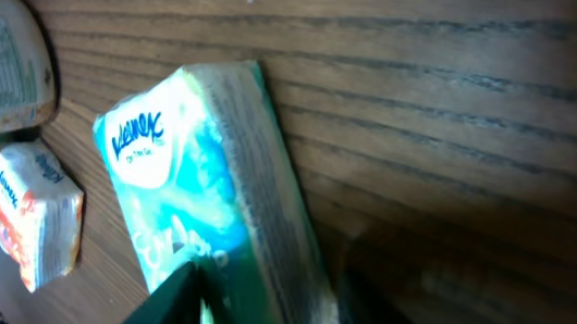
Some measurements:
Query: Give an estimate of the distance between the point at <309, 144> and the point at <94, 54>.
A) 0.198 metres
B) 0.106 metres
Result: B)
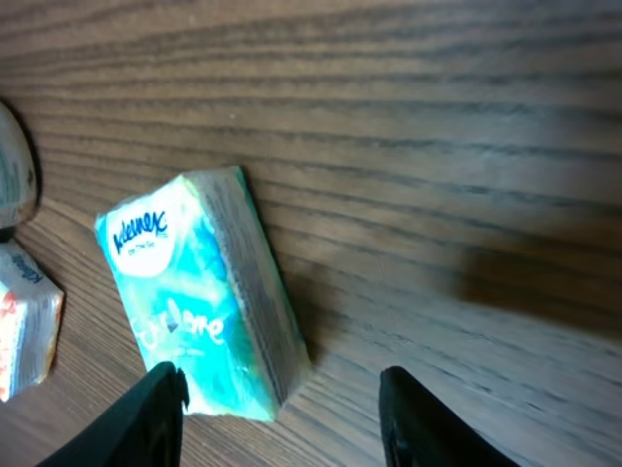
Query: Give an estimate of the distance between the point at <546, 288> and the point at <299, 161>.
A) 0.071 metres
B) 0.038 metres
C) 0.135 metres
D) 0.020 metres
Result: A)
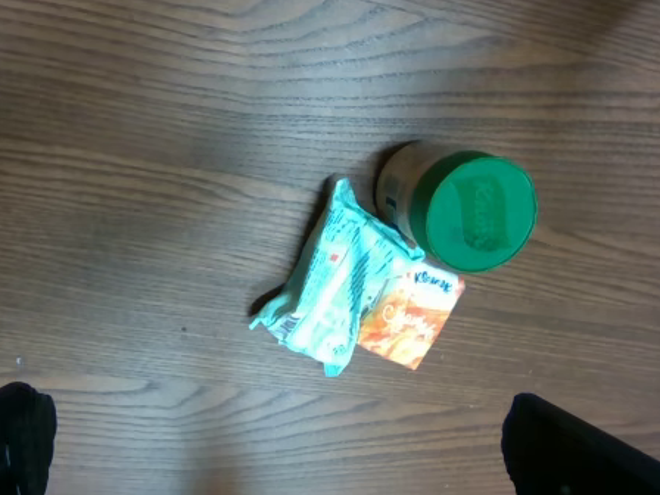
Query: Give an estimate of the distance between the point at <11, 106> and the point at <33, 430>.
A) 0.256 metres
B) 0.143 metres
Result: A)
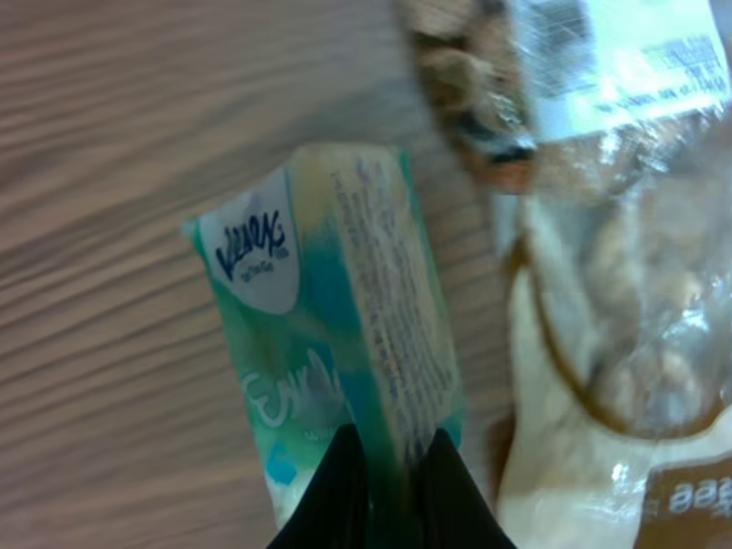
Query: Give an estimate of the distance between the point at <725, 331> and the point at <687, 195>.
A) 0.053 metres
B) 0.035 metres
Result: A)
